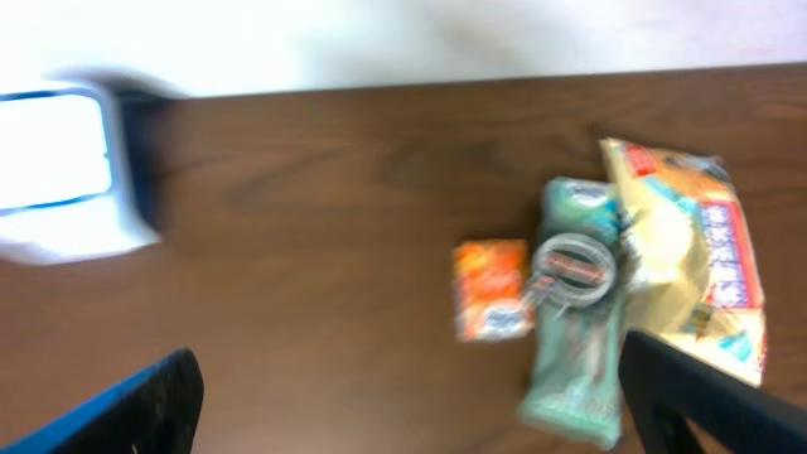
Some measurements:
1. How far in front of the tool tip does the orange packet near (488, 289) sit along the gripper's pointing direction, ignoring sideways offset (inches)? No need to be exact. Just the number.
8
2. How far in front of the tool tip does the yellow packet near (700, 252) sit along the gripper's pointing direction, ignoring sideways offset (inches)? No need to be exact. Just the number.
7
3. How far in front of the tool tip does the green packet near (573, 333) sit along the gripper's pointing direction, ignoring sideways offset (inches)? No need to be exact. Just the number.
7
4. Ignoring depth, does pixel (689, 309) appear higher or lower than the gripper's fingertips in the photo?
higher
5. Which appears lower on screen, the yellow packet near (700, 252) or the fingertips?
the fingertips
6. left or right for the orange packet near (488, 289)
right
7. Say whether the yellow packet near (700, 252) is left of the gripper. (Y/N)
N
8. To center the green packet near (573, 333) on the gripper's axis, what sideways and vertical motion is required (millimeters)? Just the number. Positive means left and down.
-131, 133
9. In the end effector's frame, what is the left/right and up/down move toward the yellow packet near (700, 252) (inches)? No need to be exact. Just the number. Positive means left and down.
-9, 3
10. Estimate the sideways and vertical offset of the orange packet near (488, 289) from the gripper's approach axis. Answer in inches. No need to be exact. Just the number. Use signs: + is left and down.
-3, 4
